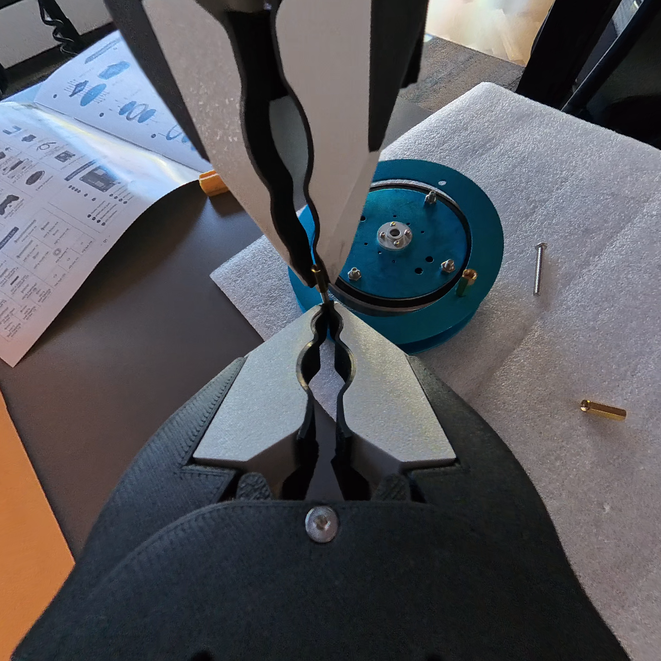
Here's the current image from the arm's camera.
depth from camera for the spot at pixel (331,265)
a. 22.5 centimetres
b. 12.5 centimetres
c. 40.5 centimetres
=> b
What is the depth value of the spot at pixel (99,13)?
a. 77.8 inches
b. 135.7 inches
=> a
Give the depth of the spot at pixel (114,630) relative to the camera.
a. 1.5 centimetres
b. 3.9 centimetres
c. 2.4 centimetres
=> b
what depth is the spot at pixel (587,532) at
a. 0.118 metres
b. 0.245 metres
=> a
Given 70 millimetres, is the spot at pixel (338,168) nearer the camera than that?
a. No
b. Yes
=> a
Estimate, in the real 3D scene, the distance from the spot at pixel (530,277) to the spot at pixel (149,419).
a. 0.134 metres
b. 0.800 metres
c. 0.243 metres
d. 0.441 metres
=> c
